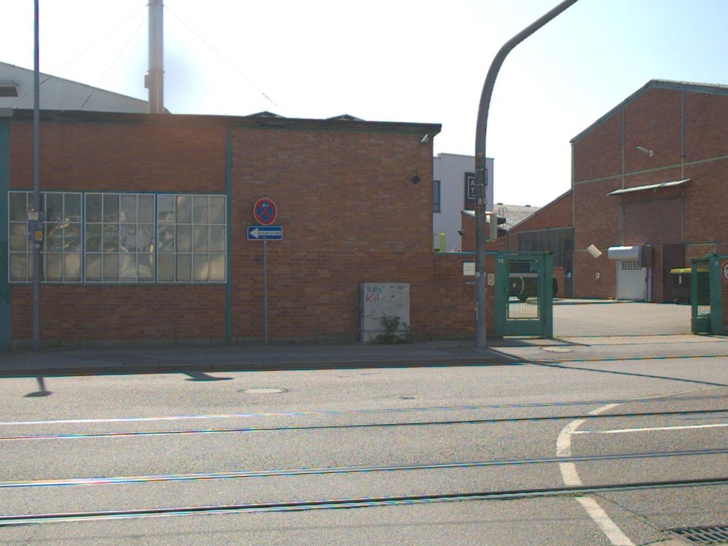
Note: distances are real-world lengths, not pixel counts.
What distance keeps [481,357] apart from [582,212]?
26597mm

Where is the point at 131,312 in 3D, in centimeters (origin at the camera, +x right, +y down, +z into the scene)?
(-535, 87, 2149)

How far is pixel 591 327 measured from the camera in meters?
26.8

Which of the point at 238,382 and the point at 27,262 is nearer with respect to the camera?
the point at 238,382

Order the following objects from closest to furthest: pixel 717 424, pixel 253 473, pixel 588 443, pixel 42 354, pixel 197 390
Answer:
pixel 253 473 < pixel 588 443 < pixel 717 424 < pixel 197 390 < pixel 42 354

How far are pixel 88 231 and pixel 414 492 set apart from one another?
1606cm

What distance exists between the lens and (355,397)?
12.7 metres

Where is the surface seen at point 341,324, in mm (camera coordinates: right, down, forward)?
(-533, 1174, 22658)

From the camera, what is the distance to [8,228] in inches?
820

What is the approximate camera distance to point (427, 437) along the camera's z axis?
9115 mm

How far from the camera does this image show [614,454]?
27.0ft

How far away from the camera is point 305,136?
883 inches

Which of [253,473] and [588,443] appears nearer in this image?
[253,473]

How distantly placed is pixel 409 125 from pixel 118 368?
9199mm

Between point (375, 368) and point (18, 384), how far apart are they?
6552mm

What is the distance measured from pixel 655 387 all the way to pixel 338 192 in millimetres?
10795

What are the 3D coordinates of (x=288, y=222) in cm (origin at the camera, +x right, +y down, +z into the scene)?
(-180, -115, 2230)

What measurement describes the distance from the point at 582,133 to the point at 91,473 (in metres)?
40.1

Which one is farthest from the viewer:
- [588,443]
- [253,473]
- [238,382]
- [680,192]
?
[680,192]

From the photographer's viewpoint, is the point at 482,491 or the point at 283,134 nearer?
the point at 482,491

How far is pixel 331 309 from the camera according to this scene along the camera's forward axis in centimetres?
2262

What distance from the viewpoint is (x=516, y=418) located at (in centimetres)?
1025

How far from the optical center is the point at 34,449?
28.1 feet
